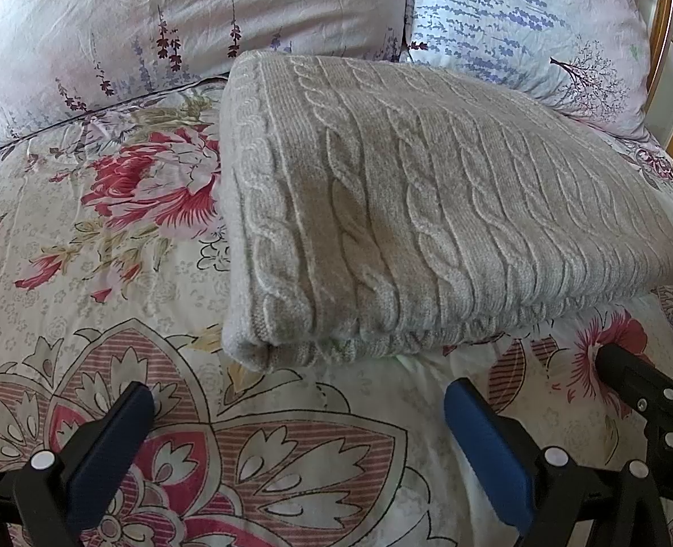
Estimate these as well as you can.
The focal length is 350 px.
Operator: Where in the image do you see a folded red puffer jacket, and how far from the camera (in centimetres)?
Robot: No folded red puffer jacket in view, so I can't say.
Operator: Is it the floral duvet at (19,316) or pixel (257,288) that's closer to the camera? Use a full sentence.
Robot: Depth-wise, of the floral duvet at (19,316) and pixel (257,288), the nearer is pixel (257,288).
